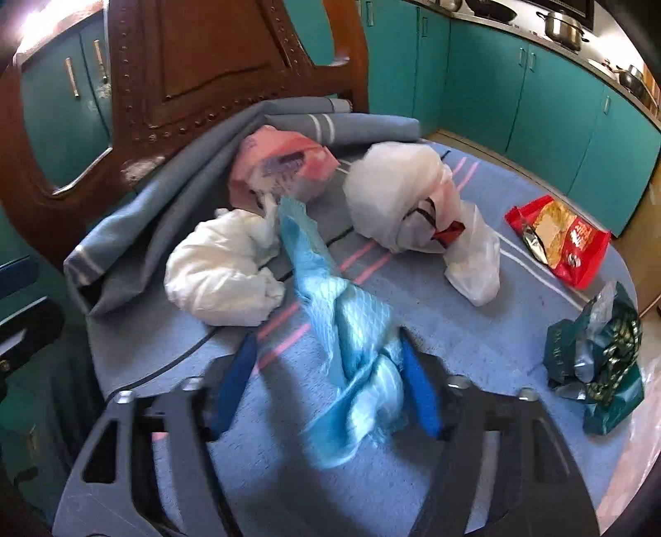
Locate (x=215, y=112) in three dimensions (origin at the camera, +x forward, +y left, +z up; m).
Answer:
(0.168, 0.093, 0.129)

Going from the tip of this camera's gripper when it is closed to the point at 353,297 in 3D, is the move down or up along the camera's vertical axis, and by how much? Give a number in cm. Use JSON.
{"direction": "up", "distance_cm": 2.4}

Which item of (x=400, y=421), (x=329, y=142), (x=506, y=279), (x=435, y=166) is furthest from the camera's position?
(x=329, y=142)

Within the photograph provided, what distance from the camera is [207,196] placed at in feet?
0.57

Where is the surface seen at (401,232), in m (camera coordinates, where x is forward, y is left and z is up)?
(0.132, -0.040, 0.019)

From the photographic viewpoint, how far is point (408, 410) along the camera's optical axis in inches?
3.85

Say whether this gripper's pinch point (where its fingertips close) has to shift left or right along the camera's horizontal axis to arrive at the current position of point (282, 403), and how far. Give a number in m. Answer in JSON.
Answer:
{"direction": "left", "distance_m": 0.022}

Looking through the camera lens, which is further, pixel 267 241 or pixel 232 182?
pixel 232 182

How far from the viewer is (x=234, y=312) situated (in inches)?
4.73

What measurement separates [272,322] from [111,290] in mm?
106

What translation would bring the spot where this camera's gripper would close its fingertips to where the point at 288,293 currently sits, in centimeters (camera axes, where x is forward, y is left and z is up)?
(1.8, 2.4, 2.2)

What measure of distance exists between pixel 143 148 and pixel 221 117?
7.1 cm

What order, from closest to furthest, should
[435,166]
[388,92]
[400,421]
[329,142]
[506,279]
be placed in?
[400,421], [435,166], [506,279], [329,142], [388,92]

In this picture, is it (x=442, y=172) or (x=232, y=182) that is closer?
(x=442, y=172)

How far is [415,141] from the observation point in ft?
0.84

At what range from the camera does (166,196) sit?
5.51 inches

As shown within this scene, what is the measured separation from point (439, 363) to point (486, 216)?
14.9 cm

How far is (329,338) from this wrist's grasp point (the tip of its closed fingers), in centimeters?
3.0

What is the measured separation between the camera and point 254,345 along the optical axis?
4.55 inches

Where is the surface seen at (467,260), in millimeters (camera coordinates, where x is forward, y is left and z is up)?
(128, -79, 4)

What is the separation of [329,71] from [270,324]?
0.27 m

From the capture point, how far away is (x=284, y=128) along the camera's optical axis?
19.0 cm

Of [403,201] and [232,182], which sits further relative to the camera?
[232,182]

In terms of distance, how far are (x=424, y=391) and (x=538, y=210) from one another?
184 millimetres

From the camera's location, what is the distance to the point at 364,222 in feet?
0.48

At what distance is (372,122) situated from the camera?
0.23 meters

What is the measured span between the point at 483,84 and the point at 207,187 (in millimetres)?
1415
